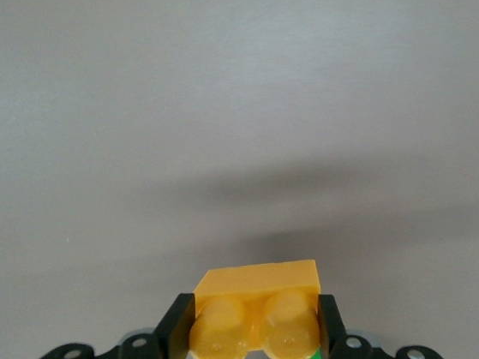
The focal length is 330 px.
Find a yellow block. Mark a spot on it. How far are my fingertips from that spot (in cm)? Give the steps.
Where the fingertips would meet: pixel (256, 310), depth: about 16.4 cm
Yellow block: pixel (252, 307), depth: about 15.1 cm
Forward = object depth - fingertip depth = 15.1 - 16.4 = -1.3 cm
Right of the fingertips: about -0.1 cm
Down from the fingertips: about -0.6 cm
Total distance = sqrt(forward^2 + right^2 + down^2) = sqrt((-1.3)^2 + (-0.1)^2 + (-0.6)^2) = 1.4 cm
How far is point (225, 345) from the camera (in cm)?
13.6
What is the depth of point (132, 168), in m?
0.312
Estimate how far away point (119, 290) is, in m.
0.339
